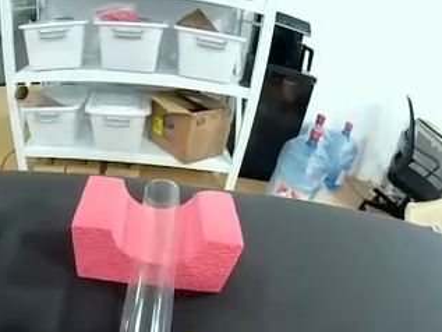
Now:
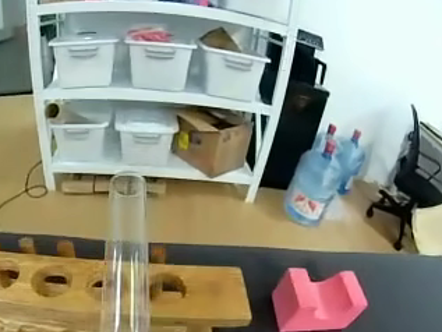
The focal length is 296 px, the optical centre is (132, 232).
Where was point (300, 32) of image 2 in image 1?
[282, 16]
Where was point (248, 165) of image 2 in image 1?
[228, 152]
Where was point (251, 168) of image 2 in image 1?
[231, 155]
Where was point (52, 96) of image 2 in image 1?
[23, 79]
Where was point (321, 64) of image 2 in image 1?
[308, 50]
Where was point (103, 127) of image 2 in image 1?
[74, 110]
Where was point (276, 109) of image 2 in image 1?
[255, 92]
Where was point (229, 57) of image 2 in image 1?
[201, 36]
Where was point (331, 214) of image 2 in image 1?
hidden
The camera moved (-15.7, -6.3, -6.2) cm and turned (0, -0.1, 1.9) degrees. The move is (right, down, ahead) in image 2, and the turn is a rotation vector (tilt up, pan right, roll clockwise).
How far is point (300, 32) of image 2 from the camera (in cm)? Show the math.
Match in image 1: (282, 16)
Lens distortion: too large to triangulate
Depth by eye ≈ 119.7 cm
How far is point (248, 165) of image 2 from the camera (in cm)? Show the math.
Match in image 1: (228, 152)
Lens distortion: too large to triangulate
Depth by eye ≈ 165.9 cm
